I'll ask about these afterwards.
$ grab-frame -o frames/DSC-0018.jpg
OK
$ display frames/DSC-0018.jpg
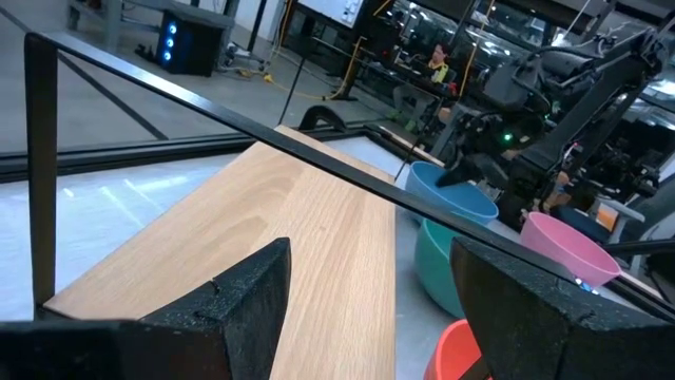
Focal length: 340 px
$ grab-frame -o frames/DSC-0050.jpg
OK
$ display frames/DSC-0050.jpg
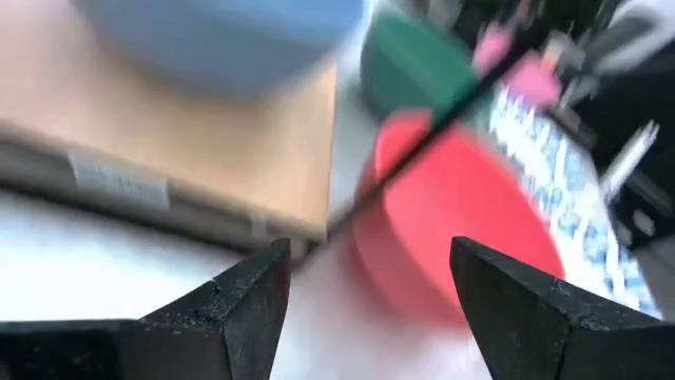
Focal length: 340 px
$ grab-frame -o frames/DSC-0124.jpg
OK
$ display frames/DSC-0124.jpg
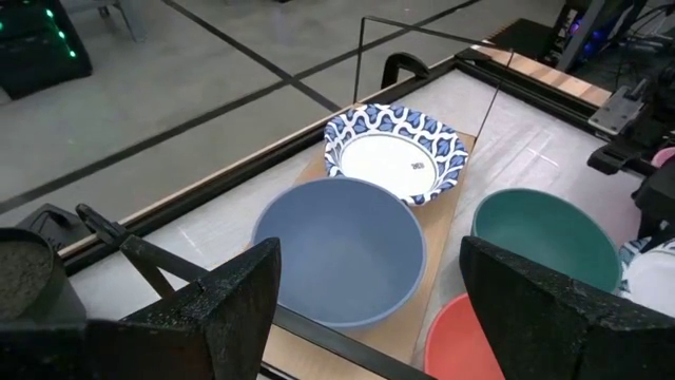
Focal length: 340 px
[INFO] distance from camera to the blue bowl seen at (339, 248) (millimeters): 359
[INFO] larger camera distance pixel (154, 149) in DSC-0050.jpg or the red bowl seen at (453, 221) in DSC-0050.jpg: red bowl seen at (453, 221) in DSC-0050.jpg
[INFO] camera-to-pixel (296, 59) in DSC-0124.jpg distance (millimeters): 2821
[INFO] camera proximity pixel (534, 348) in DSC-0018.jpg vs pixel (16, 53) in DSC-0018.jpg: pixel (534, 348) in DSC-0018.jpg
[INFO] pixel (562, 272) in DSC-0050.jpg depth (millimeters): 212
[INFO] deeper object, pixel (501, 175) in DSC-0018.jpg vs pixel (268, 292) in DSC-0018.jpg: pixel (501, 175) in DSC-0018.jpg
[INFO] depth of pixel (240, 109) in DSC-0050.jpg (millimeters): 200
